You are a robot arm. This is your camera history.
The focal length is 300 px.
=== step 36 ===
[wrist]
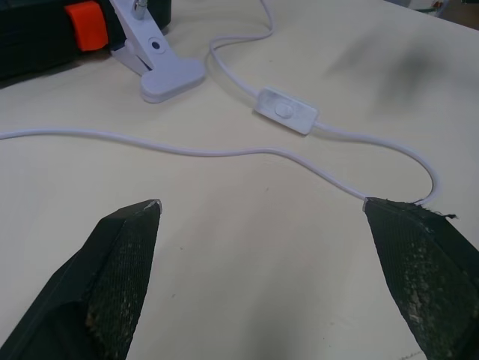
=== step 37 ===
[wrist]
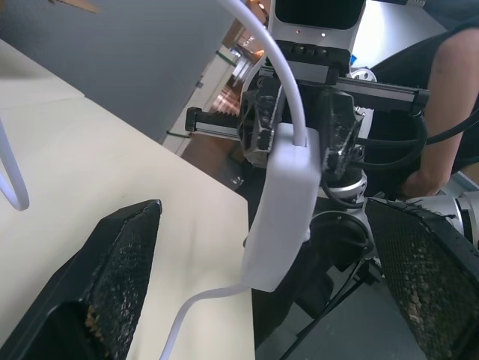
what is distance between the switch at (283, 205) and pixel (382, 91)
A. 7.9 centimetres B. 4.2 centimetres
A
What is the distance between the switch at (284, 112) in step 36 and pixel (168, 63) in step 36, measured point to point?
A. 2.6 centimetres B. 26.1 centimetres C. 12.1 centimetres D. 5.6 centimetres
C
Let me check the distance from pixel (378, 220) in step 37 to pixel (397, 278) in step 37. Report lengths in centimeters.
1.8 centimetres.
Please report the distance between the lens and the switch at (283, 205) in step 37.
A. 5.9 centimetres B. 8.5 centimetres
B
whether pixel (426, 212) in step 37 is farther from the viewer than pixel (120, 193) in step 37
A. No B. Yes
A
